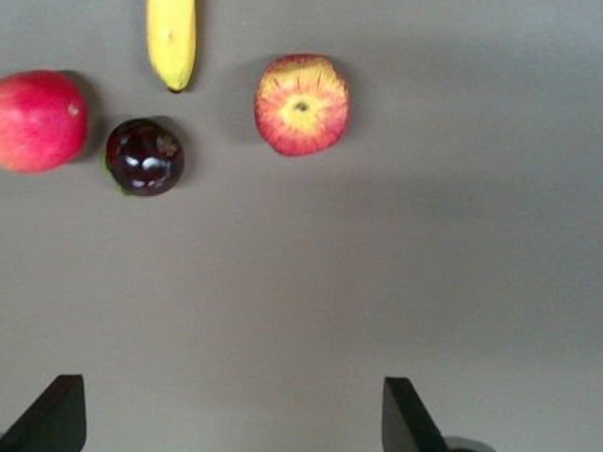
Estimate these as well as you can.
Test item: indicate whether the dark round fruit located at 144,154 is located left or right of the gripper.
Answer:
Should be left.
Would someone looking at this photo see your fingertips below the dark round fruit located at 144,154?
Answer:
Yes.
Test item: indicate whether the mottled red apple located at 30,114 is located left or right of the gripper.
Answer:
Should be left.
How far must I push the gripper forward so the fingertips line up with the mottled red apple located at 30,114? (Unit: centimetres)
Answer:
That'd be 19.6cm.
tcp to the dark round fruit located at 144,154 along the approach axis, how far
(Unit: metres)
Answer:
0.215m from the fingertips.
